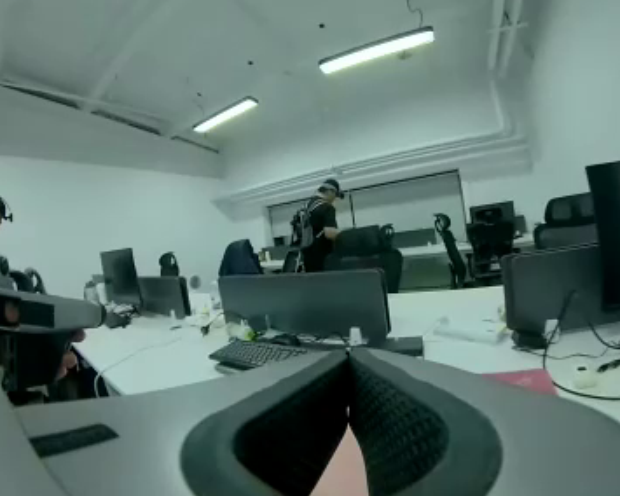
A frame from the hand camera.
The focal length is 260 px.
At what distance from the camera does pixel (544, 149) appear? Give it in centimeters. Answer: 219.9 cm.
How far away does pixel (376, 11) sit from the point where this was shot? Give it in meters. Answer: 2.082 m.
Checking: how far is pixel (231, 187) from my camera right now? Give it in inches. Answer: 210.1 in.
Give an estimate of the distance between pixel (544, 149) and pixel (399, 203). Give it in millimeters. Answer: 2209 mm.
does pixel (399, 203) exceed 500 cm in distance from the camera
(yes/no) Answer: No.
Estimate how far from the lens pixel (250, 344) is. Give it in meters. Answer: 0.916 m.
